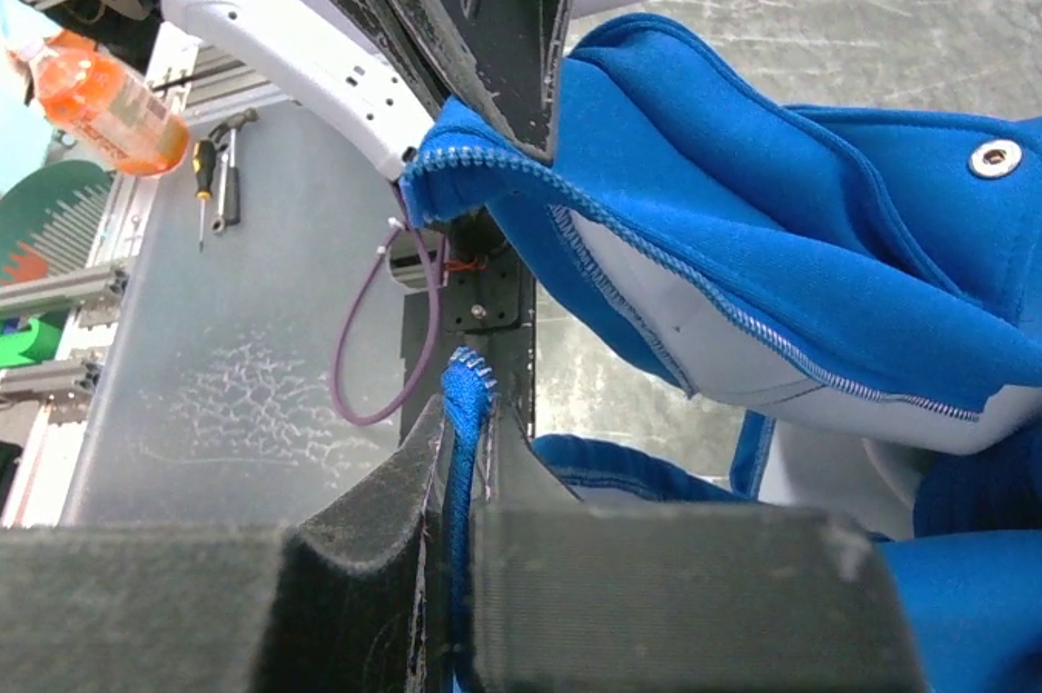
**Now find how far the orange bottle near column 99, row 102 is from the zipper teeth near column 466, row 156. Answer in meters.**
0.796

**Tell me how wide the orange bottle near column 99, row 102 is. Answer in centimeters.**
9.6

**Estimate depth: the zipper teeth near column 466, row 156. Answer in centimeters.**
12.8

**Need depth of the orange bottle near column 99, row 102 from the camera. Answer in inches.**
29.4

